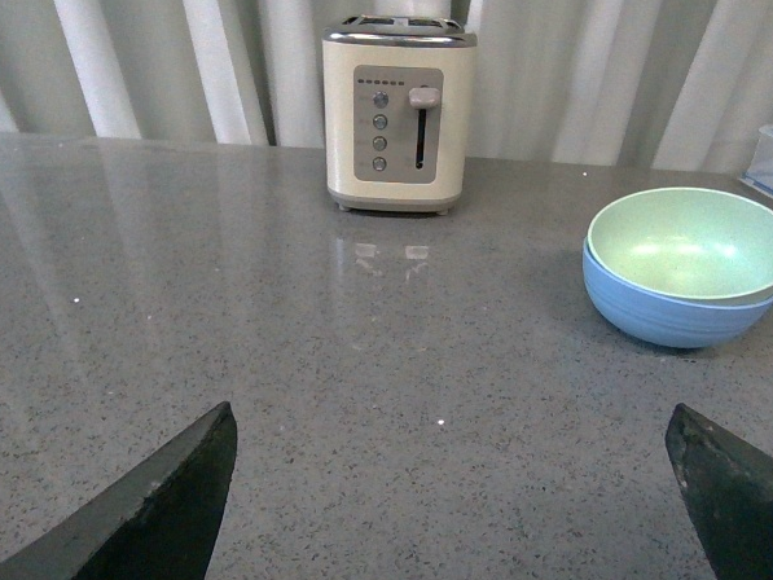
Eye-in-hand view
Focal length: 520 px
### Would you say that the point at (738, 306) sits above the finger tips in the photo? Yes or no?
Yes.

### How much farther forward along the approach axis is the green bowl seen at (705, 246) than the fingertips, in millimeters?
305

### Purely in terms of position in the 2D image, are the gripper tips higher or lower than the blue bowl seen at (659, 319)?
Lower.

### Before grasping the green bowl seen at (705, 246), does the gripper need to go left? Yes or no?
No.

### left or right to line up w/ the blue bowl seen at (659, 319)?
right

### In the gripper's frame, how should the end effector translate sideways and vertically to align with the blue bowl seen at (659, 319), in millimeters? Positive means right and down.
(165, 105)

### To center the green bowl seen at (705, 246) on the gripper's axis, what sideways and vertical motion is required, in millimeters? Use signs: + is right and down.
(237, 90)

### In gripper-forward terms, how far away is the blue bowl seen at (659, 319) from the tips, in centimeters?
21.6

